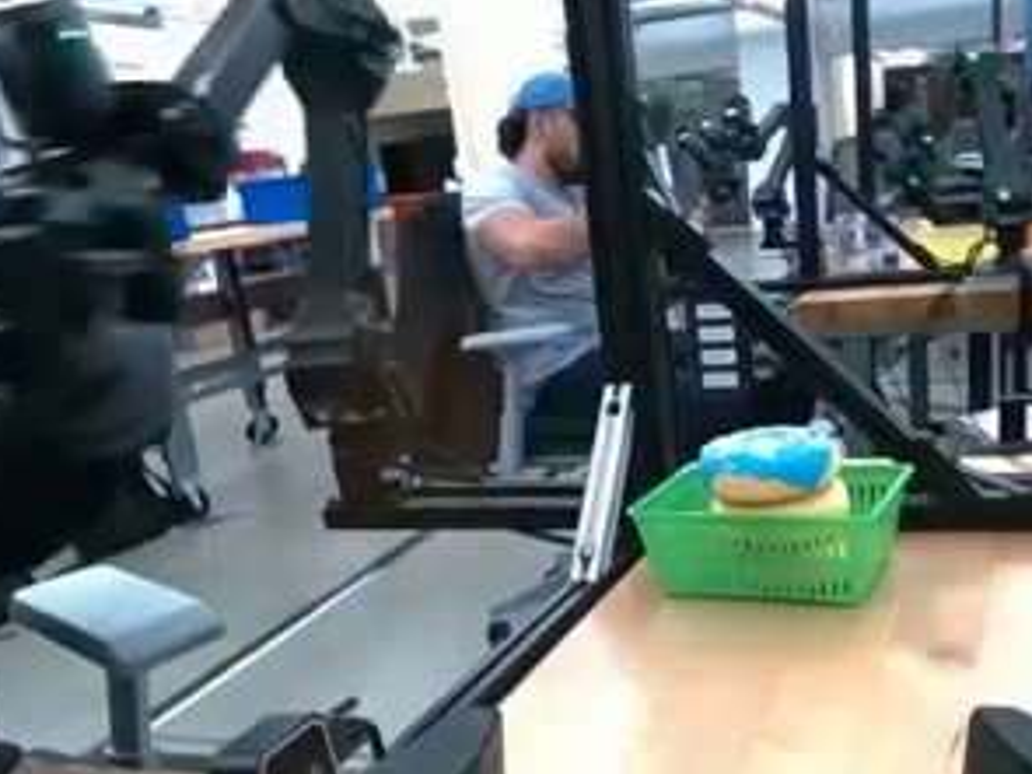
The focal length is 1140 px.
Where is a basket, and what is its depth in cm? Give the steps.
Location: (722, 555)
Opposite edges: (641, 532), (893, 532)
Apparent size = 893 - 641 = 252 px
True size: about 14.4 cm
Depth = focal length * true size / apparent size = 1140 * 14.4 / 252 = 65.1 cm
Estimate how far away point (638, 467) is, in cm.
78.5
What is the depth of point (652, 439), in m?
0.78
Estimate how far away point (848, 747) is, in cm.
49.2
